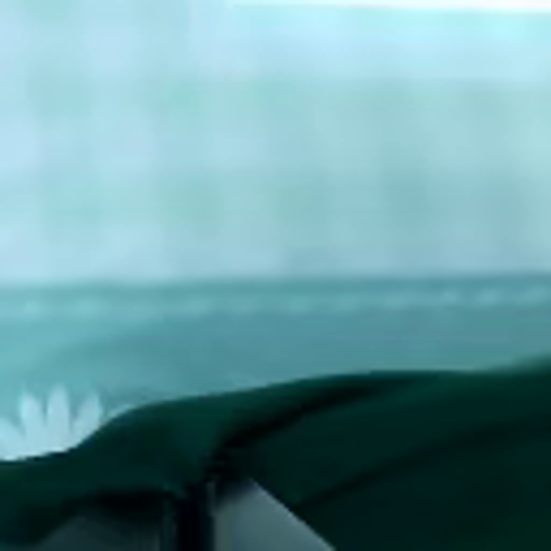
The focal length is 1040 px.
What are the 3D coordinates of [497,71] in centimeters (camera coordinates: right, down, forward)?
(16.3, -15.1, 78.8)

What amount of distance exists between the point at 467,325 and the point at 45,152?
0.985ft

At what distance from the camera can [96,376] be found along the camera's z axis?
0.61 m

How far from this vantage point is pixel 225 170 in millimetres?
693

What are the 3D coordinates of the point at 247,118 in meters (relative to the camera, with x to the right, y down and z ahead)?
(-0.019, -0.107, 0.713)

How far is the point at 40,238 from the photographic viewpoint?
635 mm

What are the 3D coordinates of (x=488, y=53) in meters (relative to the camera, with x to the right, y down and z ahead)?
(0.158, -0.165, 0.792)

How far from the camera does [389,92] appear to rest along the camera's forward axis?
756 mm

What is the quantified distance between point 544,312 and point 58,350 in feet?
1.10

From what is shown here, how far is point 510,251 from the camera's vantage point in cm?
73.5

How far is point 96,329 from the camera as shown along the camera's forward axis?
0.62 m

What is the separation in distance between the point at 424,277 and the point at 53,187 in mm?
253

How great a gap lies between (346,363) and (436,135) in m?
0.19

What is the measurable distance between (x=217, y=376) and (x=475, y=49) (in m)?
0.33

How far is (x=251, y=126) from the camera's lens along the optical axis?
0.71 m

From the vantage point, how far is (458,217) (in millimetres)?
732

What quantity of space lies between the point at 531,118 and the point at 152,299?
0.33 m

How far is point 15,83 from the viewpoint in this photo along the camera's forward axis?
0.67 m
